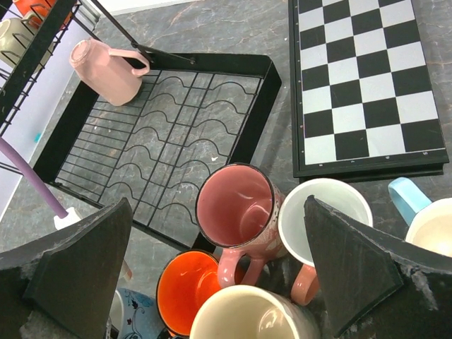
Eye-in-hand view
If the camera image were mistakenly flipped horizontally, would the beige cup located at 13,34 appear to the left or right of the gripper?
1: left
2: right
-> 2
Seen from the camera, does reaching the beige cup located at 13,34 from its left put the hand between the pink mug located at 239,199 and the beige cup located at 13,34?
1: yes
2: no
-> 2
Using top-left origin pixel coordinates, which of the pink mug or the orange cup located at 187,284 has the maximum vertical coordinate?
1: the orange cup
2: the pink mug
-> 1
When a scanner sweeps this picture from top to bottom, does it reach the orange cup located at 187,284 later than the pink mug?
1: no
2: yes
-> 2
